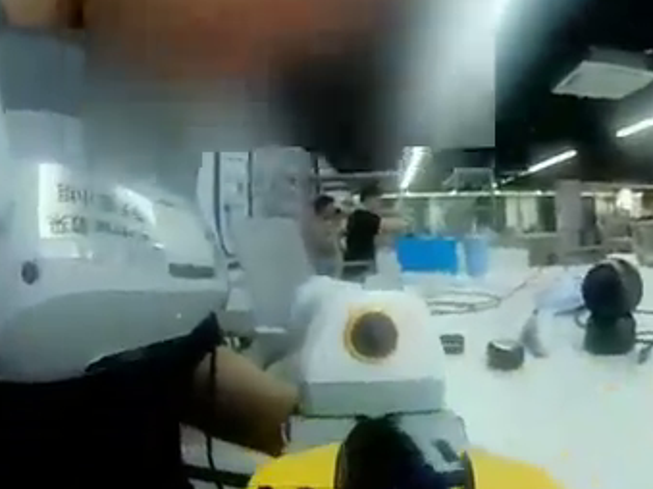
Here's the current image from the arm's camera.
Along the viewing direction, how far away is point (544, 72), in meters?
3.490 meters
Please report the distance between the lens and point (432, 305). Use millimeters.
988 millimeters
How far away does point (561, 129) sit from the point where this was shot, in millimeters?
4569 millimeters
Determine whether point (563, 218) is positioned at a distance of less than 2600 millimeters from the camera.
No
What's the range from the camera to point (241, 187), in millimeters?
3423 millimeters
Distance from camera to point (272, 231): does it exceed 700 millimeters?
Yes
